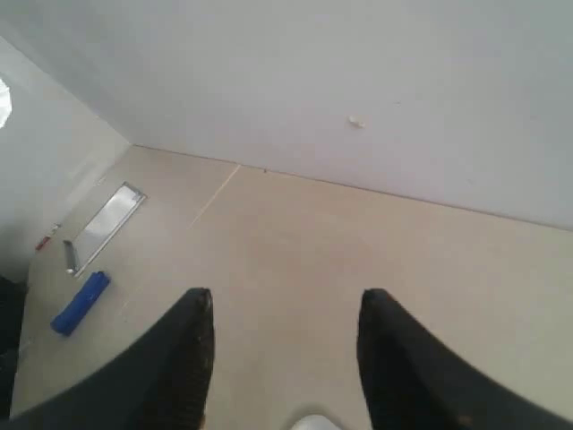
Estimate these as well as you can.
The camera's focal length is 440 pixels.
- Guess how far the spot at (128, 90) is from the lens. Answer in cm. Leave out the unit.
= 99
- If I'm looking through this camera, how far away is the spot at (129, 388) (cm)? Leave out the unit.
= 7
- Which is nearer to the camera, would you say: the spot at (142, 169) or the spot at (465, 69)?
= spot at (465, 69)
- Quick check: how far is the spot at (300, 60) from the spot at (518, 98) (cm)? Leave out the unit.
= 19
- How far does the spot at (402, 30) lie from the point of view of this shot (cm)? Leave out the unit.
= 29
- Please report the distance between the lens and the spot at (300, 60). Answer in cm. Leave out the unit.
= 40
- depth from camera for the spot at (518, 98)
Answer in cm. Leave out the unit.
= 28
